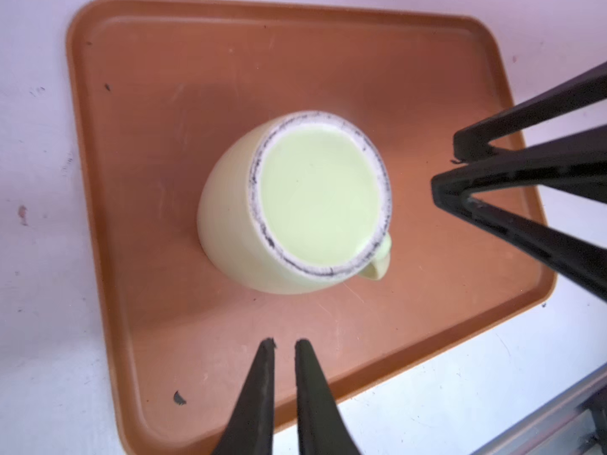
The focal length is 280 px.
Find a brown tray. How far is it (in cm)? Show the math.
Location: (185, 71)
Endpoints: (287, 5), (342, 398)
Span in pixels = √((342 - 287)² + (398 - 5)²) = 397 px
Real span ≈ 27.4 cm
Depth = focal length · real span / span in pixels = 280 · 27.4 / 397 = 19.3 cm
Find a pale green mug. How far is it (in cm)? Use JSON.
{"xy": [295, 209], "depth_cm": 9.7}
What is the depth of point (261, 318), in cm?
18.8
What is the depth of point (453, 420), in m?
0.227
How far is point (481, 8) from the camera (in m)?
0.313
